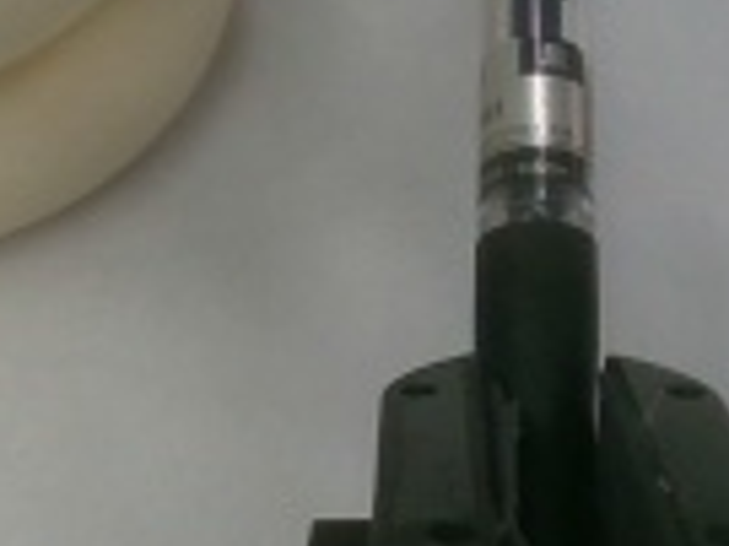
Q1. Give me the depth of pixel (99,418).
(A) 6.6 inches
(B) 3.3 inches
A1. (A)

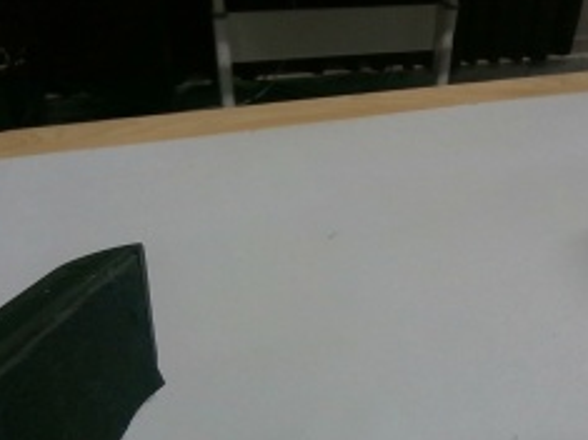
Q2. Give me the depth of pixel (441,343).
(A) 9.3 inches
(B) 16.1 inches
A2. (A)

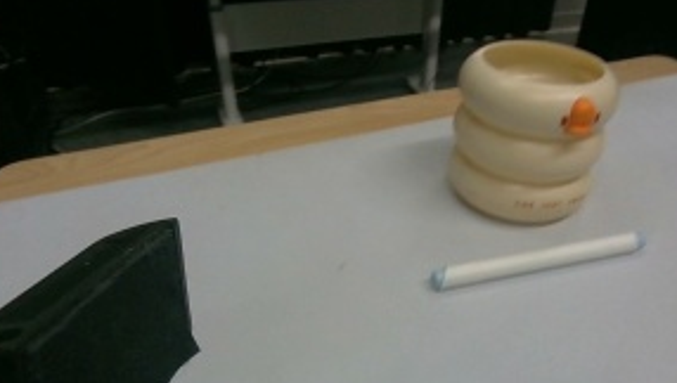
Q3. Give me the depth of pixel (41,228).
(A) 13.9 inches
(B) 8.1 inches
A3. (A)

